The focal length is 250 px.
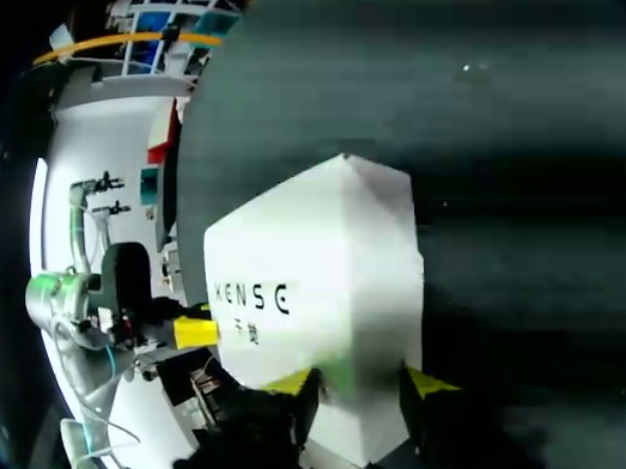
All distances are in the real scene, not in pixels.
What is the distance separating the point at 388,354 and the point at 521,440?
92 millimetres

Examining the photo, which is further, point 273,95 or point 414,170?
point 273,95

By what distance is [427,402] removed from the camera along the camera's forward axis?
6.1 cm

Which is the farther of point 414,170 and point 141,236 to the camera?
point 141,236

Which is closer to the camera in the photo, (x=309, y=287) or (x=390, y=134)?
(x=309, y=287)

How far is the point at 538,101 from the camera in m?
0.06

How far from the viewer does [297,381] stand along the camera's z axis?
0.09 m

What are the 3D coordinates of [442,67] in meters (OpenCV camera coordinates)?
(0.058, -0.087, 0.092)

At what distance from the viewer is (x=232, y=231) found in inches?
6.34

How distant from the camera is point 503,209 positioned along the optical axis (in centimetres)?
7.8

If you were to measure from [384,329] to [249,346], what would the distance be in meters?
0.10

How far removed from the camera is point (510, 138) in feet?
0.24

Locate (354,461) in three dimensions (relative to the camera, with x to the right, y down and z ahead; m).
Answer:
(0.015, 0.104, 0.079)

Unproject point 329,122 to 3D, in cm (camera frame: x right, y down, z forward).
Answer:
(0.9, -7.5, 15.5)

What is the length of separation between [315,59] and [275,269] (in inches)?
6.54

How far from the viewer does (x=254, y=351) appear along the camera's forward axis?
14.5 cm

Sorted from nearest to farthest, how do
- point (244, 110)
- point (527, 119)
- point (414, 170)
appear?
point (527, 119) < point (414, 170) < point (244, 110)

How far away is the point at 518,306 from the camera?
7.2 cm

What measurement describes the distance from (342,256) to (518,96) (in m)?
0.10

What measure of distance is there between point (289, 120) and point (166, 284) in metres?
3.10

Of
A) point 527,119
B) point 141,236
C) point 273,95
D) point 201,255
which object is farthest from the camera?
point 141,236

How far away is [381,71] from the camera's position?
0.12 meters

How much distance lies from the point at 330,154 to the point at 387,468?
9.50 inches
